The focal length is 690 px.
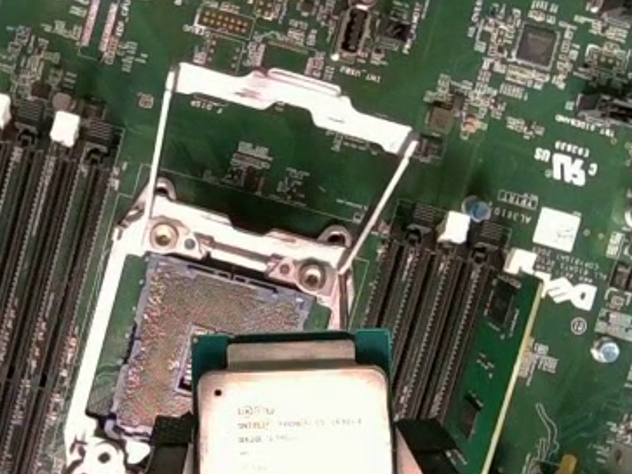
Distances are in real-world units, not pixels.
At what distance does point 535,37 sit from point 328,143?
7.2cm

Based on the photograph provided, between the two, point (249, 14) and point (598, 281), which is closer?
point (249, 14)

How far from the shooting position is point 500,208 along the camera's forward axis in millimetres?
220

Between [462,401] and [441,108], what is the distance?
8.9cm

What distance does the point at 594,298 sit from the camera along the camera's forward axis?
0.23 m

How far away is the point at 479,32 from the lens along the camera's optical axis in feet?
0.69

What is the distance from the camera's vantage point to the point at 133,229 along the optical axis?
0.20m

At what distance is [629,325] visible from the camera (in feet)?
0.75

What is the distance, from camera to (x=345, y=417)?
0.15 meters

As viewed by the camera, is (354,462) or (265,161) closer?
(354,462)

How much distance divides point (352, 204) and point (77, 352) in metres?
0.10

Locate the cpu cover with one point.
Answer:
[289,94]

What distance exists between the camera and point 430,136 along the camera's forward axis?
21.4cm

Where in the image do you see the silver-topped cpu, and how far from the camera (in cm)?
(298,467), 15.2 cm

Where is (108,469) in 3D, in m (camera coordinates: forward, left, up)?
(0.214, 0.064, -0.072)

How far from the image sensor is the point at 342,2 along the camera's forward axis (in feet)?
0.67

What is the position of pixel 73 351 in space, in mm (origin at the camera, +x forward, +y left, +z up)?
(210, 75, -35)

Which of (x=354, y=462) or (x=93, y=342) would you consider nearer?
(x=354, y=462)

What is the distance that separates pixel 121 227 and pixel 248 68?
61 millimetres
